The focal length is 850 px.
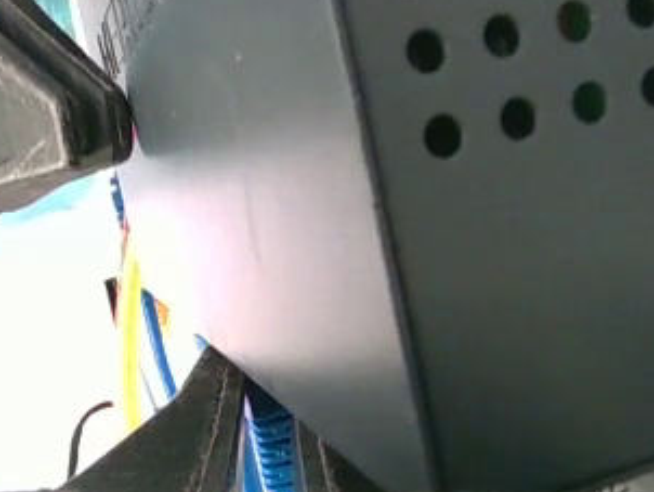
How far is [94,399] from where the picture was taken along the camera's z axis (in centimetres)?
83.1

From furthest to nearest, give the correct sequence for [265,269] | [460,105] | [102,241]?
1. [102,241]
2. [265,269]
3. [460,105]

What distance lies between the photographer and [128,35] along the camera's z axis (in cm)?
13.3

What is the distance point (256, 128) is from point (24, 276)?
28.96 inches

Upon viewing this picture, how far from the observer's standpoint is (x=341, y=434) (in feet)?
0.251

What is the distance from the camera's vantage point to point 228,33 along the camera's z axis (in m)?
0.077

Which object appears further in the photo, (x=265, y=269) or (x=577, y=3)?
(x=265, y=269)

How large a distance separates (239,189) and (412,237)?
0.124 ft

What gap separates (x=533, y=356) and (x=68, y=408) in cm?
82.7

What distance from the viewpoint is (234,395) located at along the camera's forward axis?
0.365 feet

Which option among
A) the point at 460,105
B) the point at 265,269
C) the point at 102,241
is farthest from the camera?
the point at 102,241

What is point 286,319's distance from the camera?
0.276 ft

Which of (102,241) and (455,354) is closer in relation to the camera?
(455,354)

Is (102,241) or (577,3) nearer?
(577,3)

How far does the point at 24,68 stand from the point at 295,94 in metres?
0.092

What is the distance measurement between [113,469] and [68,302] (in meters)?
0.734

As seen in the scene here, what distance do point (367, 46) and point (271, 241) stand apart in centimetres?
3.2

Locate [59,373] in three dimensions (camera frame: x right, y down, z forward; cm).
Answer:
(-25.8, 12.3, 80.6)

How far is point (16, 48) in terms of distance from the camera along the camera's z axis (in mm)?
145

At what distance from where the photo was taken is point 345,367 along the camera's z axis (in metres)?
0.069

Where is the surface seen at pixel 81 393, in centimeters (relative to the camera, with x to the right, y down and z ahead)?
(-24.1, 14.4, 82.3)

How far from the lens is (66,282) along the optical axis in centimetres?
77.7

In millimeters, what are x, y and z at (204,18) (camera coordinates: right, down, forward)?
(-12, -23, 84)
